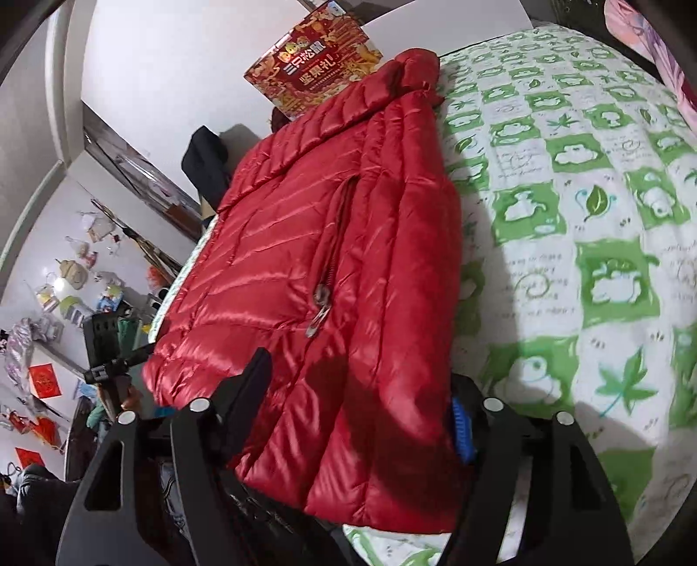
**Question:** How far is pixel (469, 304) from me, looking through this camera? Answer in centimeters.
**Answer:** ~11.8 cm.

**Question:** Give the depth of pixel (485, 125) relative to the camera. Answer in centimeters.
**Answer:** ~17.6 cm.

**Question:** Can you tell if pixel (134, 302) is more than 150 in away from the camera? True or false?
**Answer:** False.

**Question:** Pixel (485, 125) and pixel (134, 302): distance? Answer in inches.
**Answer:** ~114.7 in.

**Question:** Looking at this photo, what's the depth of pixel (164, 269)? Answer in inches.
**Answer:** ~89.7 in.

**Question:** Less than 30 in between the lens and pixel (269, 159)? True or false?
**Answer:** True.

